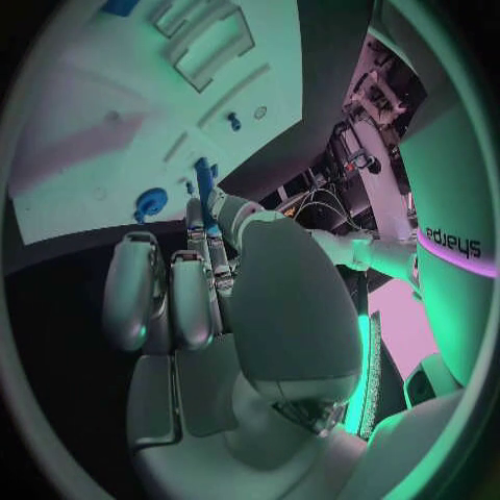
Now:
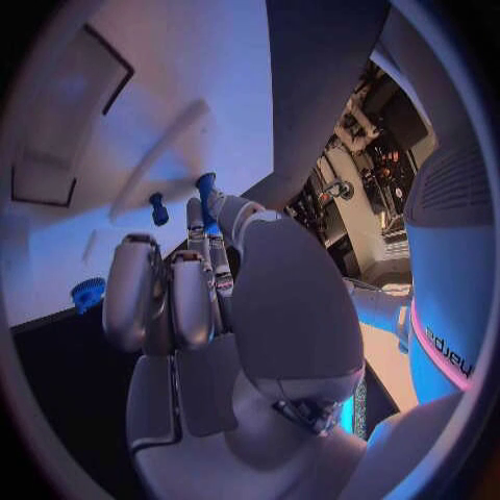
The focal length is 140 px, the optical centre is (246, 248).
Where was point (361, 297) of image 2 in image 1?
[378, 246]
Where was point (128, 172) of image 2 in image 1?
[223, 93]
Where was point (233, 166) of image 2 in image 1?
[276, 107]
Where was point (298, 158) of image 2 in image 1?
[320, 112]
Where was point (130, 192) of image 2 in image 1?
[219, 107]
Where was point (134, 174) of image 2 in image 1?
[225, 96]
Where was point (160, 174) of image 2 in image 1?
[238, 100]
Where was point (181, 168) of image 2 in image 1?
[249, 100]
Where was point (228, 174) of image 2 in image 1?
[272, 113]
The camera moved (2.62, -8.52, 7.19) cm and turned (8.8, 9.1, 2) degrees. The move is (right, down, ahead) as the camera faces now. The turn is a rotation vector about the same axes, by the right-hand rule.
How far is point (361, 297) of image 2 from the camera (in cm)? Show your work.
Same point in image 1: (378, 246)
Lens distortion: too large to triangulate
Depth by eye ≈ 36.2 cm
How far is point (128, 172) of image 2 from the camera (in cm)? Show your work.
Same point in image 1: (223, 93)
Lens distortion: too large to triangulate
Depth by eye ≈ 6.9 cm
